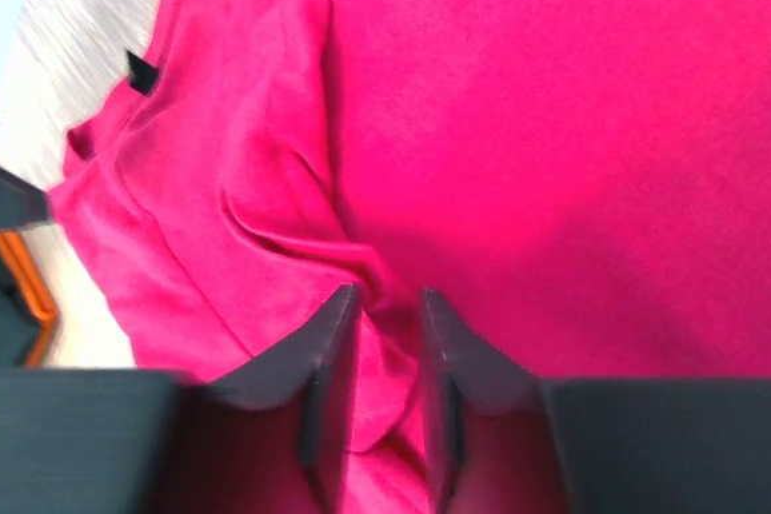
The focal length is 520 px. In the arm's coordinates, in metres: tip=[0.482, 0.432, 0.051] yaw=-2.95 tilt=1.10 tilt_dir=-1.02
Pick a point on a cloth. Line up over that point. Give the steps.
Cloth: at (546, 119)
Where the gripper would land: (411, 298)
Gap right in the picture: about 0.042 m
Gap up in the picture: about 0.050 m
Picture right, in the arm's axes = (cos(yaw), sin(yaw)) = (cos(-2.95), sin(-2.95)) = (-0.982, -0.190)
Picture up, in the arm's axes = (-sin(yaw), cos(yaw)) = (0.190, -0.982)
Move = gap right * picture right + gap up * picture up = 0.042 * (-0.982, -0.190) + 0.050 * (0.190, -0.982) = (-0.032, -0.057) m
Target = tip + move = (0.482, 0.432) + (-0.032, -0.057) = (0.450, 0.375) m
Length of the move = sqrt((-0.032)^2 + (-0.057)^2) = 0.065 m
Lined up to begin with (within 0.02 m)? 0.065 >= 0.02, so no
